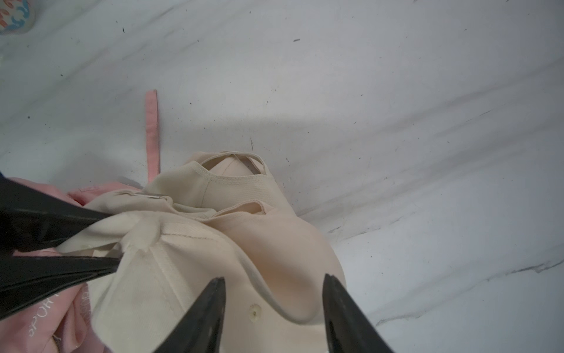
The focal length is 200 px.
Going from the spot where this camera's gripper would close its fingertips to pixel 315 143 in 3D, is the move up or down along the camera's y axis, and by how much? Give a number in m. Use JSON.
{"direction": "up", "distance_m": 0.090}

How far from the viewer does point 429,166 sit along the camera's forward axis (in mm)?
238

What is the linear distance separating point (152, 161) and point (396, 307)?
0.35 meters

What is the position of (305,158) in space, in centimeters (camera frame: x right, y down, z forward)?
(4.0, -2.1, 25.7)

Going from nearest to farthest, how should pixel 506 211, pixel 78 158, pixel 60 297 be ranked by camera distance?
pixel 60 297 → pixel 506 211 → pixel 78 158

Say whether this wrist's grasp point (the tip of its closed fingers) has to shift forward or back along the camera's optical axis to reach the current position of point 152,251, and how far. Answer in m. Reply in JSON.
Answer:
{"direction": "forward", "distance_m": 0.040}

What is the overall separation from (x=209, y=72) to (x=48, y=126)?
267 mm

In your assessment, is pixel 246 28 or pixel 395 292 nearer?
pixel 395 292

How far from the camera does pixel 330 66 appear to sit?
26.8 centimetres

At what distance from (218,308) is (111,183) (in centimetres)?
27.7

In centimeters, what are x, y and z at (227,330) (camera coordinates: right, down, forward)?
(-3.1, 9.3, 12.8)

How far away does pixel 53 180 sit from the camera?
0.30 metres

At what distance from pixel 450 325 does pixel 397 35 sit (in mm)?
332

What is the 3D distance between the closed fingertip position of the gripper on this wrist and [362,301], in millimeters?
189

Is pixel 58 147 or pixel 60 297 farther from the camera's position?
pixel 58 147

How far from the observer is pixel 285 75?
0.27m

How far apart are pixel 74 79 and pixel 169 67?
0.16 meters

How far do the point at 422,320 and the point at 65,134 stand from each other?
53.6cm

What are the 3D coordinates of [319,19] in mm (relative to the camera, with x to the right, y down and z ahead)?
(63, -206, 279)

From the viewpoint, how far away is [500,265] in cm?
21.8

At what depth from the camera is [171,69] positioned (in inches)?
11.67

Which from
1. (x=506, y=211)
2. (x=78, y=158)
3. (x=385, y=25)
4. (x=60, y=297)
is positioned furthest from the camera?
(x=78, y=158)

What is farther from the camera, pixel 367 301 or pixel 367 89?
pixel 367 89

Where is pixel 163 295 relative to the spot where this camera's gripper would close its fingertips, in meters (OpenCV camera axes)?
(-0.075, 0.024, 0.037)

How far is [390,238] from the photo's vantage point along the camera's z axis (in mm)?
234

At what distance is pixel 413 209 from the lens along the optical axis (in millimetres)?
235

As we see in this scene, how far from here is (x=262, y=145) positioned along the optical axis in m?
0.27
